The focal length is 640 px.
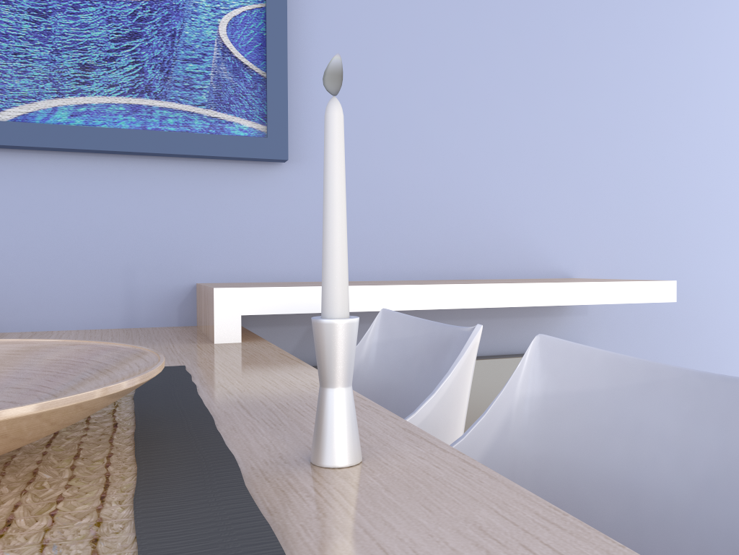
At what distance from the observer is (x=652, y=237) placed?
2.38 m

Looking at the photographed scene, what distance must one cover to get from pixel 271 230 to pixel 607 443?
1.31 m

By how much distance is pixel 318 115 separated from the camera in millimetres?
1947

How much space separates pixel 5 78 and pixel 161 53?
1.27ft

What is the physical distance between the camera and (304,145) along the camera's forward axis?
76.1 inches

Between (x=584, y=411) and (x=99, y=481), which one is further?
(x=584, y=411)

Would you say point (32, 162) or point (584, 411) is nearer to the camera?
point (584, 411)

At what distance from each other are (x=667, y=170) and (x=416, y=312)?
3.77 feet

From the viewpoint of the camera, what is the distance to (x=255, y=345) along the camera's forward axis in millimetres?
1374

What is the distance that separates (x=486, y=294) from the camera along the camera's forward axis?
1.63m

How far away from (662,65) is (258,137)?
61.8 inches

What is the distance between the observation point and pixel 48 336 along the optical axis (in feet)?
5.16

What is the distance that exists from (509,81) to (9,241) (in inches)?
63.2

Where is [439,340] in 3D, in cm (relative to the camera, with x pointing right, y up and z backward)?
(14, -12, -127)

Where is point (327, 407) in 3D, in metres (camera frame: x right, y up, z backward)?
(-0.04, -0.11, -0.54)

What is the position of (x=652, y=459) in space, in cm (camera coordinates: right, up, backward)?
(32, -20, -72)

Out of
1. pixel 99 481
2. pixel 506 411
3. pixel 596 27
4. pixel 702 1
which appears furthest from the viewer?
pixel 702 1

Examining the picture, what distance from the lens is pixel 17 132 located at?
5.29 ft

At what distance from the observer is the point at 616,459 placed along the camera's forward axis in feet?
2.49

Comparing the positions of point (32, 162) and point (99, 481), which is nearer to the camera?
point (99, 481)

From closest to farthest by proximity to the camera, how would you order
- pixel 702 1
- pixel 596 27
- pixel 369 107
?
pixel 369 107, pixel 596 27, pixel 702 1

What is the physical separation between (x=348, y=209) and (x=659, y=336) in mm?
1301

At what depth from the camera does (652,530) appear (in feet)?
2.29
